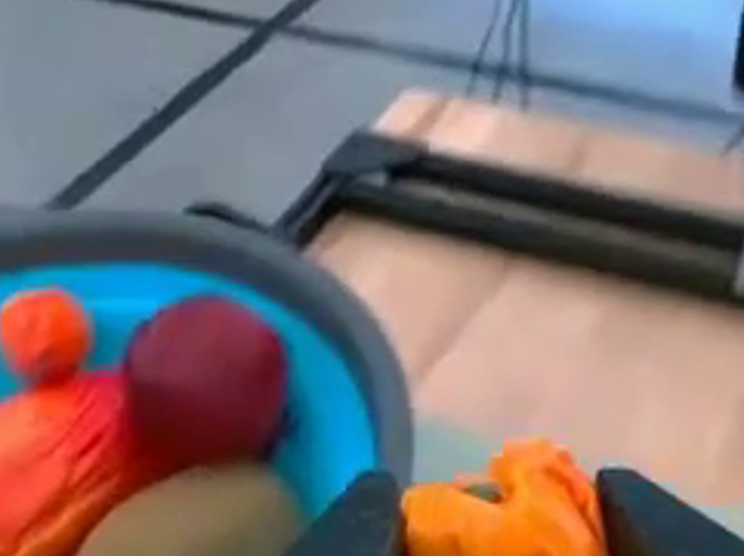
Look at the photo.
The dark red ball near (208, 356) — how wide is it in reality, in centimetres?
4.3 centimeters
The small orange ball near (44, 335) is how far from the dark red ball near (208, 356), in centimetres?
6.9 centimeters
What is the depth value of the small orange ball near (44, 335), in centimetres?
30.9 centimeters
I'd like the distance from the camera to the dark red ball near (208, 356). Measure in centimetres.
27.2 centimeters
